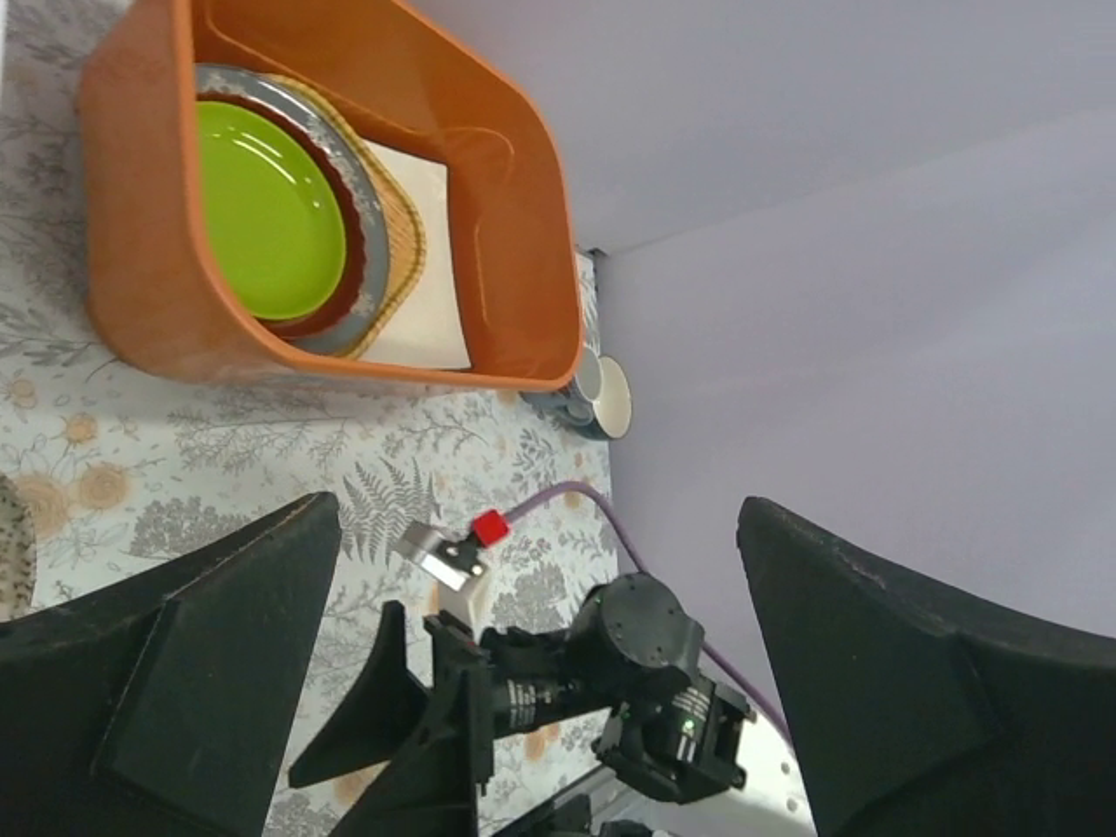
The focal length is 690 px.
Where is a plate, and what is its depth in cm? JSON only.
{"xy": [272, 213], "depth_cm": 48.5}
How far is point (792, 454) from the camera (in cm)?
90.9
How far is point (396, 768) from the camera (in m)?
0.345
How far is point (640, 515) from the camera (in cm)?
102.2
